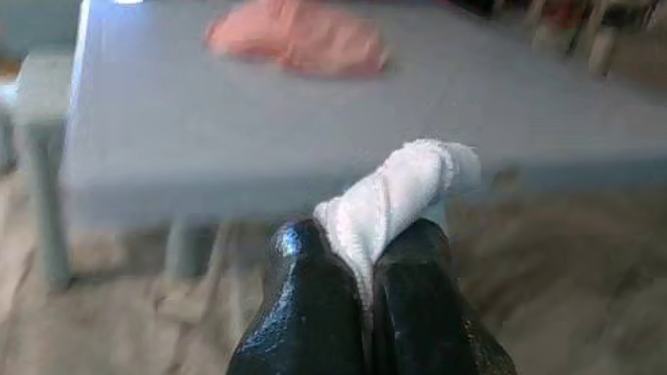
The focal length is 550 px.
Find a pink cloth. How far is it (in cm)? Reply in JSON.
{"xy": [286, 27], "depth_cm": 70.0}
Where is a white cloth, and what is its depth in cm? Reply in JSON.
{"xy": [360, 220], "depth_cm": 8.3}
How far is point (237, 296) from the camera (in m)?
0.958
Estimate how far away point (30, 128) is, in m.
1.171
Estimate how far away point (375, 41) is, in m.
0.704
